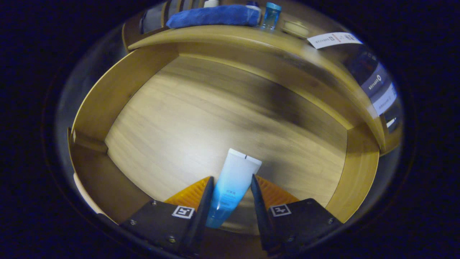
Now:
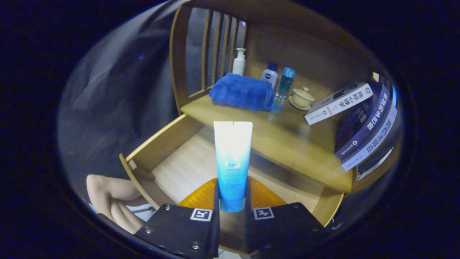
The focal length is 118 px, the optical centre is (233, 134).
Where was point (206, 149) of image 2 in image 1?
[167, 87]
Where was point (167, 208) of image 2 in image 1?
on the gripper
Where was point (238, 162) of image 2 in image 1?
moved
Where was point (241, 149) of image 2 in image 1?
moved
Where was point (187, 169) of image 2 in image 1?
[140, 123]
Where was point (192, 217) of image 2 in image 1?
on the gripper
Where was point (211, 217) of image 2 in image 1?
on the gripper
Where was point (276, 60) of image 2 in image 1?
out of view
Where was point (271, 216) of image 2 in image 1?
on the gripper
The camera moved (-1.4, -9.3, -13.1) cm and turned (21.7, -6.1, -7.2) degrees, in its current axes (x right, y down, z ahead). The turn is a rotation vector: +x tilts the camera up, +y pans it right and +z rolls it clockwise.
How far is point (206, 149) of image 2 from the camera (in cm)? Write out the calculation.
Match in image 1: (167, 87)
Lens distortion: too large to triangulate
Depth by eye ≈ 36.0 cm
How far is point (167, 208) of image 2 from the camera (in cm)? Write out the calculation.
Match in image 1: it moves with the camera, so can't triangulate
Depth by eye ≈ 5.8 cm
